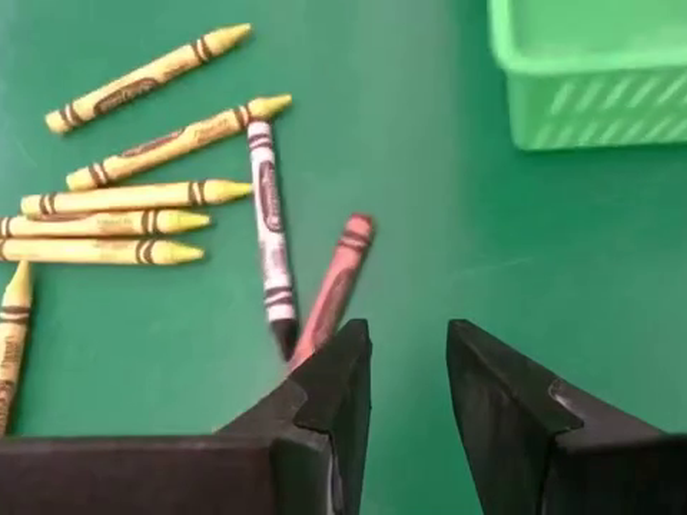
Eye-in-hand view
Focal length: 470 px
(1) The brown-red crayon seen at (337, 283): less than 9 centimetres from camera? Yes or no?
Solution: no
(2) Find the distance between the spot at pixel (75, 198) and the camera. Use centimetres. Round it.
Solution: 18 centimetres
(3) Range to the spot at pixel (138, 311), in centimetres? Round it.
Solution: 17 centimetres
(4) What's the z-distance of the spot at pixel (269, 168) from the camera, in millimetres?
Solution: 170 millimetres
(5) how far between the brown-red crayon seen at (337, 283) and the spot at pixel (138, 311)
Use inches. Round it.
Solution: 3 inches
